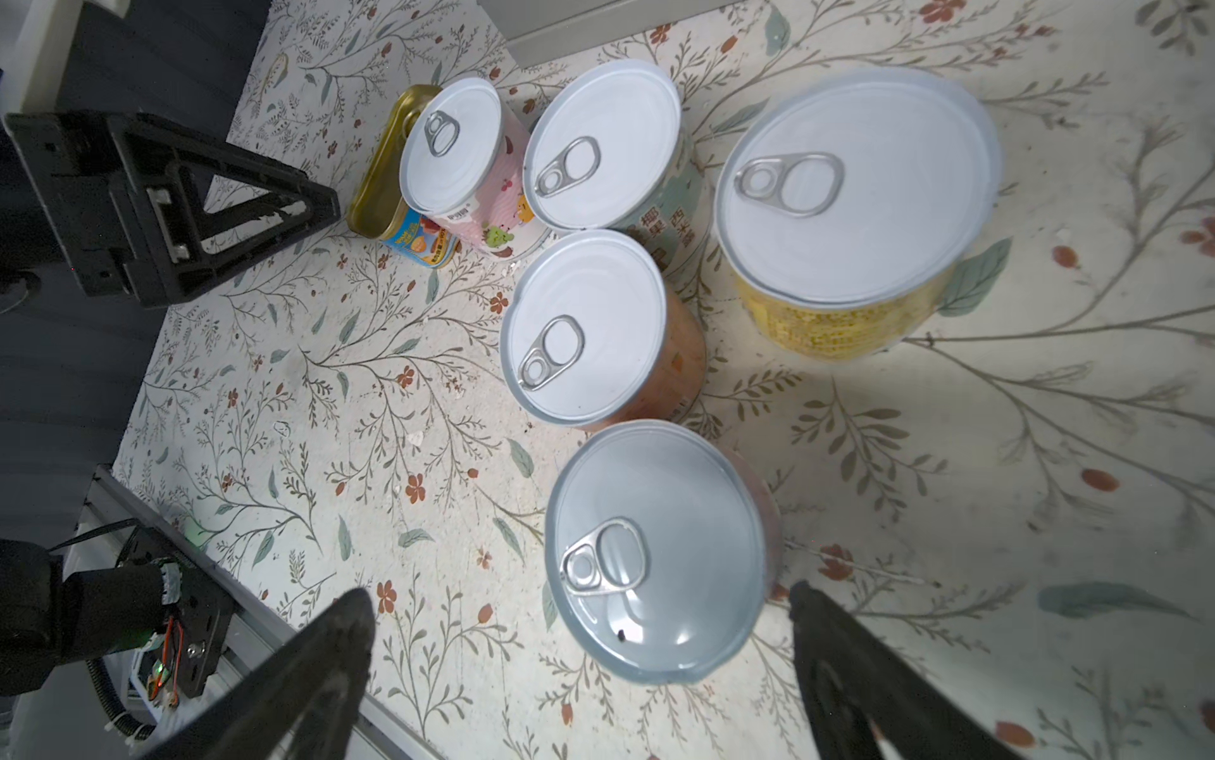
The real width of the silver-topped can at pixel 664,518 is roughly 7 cm.
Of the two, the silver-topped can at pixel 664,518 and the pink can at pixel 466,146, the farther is the pink can.
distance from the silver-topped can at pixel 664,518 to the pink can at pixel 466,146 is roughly 20 cm
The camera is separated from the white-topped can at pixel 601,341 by 16 cm.
